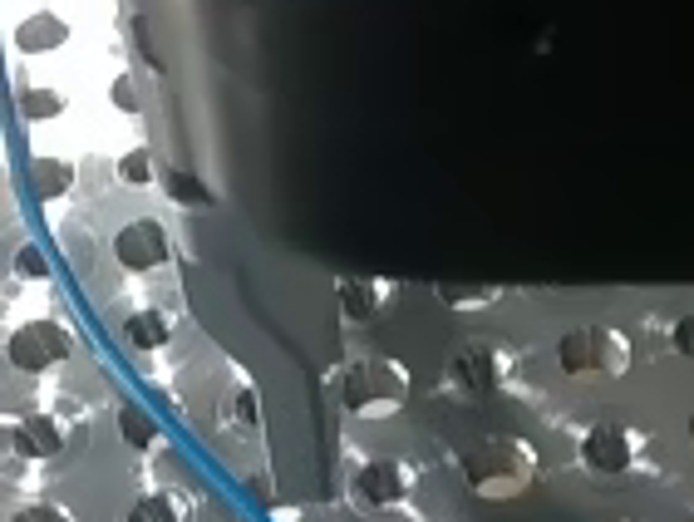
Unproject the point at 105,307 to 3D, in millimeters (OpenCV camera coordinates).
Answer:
(-31, 6, 199)

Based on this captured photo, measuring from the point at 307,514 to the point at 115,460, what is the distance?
0.084 ft

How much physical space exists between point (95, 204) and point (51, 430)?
0.116 feet

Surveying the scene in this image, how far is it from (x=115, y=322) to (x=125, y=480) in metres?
0.024

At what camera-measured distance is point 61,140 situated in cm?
21.7

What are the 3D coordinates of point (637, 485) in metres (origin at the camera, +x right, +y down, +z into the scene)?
(0.034, 0.026, 0.172)

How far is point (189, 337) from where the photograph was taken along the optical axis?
19.4cm

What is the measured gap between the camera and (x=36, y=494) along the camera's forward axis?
183 millimetres

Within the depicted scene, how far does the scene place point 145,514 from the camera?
0.180 metres

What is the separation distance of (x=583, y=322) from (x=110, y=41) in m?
0.085

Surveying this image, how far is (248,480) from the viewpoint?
180 millimetres

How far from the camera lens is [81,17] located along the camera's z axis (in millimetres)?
231

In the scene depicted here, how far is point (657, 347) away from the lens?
0.599 ft

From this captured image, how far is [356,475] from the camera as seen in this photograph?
178 mm

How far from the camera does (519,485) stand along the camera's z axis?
0.176 m

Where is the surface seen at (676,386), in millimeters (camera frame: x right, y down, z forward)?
(40, 15, 179)
